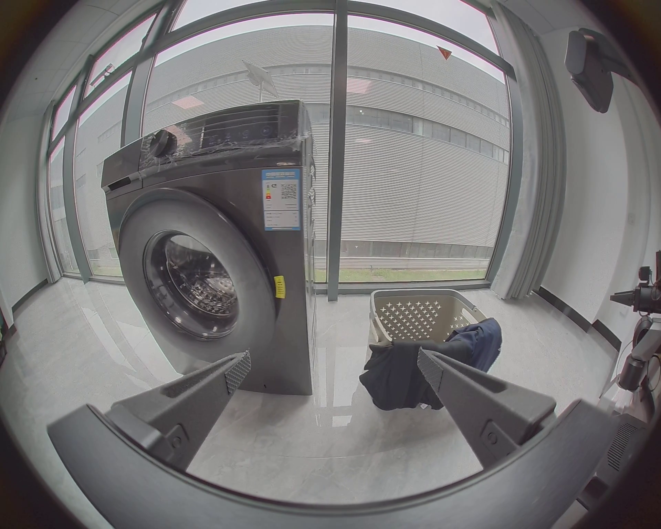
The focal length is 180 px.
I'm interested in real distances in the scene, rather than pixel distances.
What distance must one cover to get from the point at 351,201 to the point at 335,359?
87.1 centimetres

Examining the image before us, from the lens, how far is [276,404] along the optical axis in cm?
52.5

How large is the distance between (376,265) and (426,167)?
743 millimetres

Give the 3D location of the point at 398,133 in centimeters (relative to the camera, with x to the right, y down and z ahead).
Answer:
(42.0, -79.9, 89.7)

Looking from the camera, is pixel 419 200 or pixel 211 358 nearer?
pixel 211 358

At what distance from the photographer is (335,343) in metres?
0.822

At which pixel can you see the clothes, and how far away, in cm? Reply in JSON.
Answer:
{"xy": [399, 371], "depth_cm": 37.0}

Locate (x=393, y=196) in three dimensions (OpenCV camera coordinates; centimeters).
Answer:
(40.2, -43.2, 105.6)

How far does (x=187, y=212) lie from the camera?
10.79 inches

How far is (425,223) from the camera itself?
1.140m

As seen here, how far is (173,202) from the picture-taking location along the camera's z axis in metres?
0.266

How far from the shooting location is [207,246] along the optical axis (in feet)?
1.024

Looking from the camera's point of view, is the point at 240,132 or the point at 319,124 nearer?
the point at 240,132

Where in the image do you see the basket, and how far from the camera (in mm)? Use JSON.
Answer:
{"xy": [413, 310], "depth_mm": 643}

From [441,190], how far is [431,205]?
0.433 ft

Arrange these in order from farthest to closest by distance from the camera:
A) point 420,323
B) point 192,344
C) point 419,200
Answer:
point 419,200 → point 420,323 → point 192,344

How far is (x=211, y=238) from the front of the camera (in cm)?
29.9

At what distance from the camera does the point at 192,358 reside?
1.574 feet

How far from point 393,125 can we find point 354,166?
1.192ft
